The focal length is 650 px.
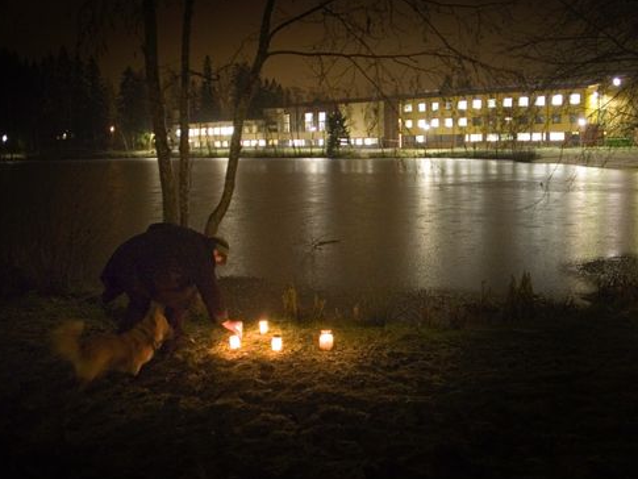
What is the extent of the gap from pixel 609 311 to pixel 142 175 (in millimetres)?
46503

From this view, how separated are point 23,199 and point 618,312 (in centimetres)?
2588

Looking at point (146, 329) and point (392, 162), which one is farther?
point (392, 162)

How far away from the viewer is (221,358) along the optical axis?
5.84m

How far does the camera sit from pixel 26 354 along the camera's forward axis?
20.1ft

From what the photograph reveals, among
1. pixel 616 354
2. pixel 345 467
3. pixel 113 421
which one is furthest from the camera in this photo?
pixel 616 354

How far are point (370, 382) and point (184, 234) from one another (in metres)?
2.01

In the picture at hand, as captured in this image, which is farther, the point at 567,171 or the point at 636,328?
the point at 567,171

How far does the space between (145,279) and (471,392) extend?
9.40 feet

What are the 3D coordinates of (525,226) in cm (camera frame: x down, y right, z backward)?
(-38, 643, -1971)

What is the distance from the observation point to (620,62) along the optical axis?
21.7ft

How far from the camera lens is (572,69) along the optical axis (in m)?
6.74

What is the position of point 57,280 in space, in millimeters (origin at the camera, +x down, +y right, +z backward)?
(582, -3699, -9716)

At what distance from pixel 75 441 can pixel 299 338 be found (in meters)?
2.54

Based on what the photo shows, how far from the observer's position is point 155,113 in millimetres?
7705

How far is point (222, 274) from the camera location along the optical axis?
13.9 m

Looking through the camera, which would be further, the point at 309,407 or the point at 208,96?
the point at 208,96

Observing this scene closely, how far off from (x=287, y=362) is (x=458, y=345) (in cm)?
166

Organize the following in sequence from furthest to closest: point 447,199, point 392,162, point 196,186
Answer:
point 392,162, point 196,186, point 447,199

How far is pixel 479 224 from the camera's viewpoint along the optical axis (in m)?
20.7

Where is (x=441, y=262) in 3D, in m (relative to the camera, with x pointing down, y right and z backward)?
(0.53, 2.78, -14.59)

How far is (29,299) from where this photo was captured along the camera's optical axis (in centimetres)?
839

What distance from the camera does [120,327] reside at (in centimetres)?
592
